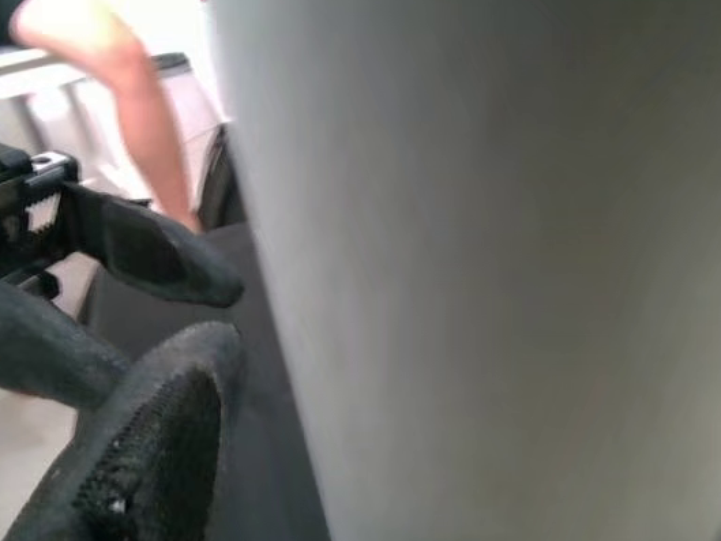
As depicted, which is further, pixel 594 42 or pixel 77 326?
pixel 77 326

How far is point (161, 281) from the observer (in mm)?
197

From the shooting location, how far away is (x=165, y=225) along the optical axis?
0.638 ft

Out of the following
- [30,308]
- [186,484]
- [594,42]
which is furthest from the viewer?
[30,308]

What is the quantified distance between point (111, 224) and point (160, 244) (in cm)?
2.3

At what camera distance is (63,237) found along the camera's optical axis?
0.20m

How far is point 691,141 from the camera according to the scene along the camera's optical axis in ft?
0.15

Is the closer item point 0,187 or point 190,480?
point 190,480

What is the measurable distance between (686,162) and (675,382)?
0.84 inches

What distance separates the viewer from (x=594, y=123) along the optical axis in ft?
0.14

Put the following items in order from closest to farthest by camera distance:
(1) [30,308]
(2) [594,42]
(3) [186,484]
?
1. (2) [594,42]
2. (3) [186,484]
3. (1) [30,308]

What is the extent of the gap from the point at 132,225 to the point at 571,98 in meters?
0.18

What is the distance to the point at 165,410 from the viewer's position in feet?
0.21

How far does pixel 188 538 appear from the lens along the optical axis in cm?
6.8

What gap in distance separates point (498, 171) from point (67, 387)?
0.415ft

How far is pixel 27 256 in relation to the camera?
0.18 meters

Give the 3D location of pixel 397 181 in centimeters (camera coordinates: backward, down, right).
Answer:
(-4.9, -0.8, 0.3)

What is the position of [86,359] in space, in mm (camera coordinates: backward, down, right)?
(-135, 22, -68)

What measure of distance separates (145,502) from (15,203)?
145mm

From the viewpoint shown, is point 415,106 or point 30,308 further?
point 30,308

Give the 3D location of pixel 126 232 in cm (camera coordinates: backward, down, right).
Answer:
(-19.9, -1.4, -8.6)

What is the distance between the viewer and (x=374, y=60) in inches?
1.77

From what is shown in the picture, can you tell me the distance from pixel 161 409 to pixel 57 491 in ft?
0.04
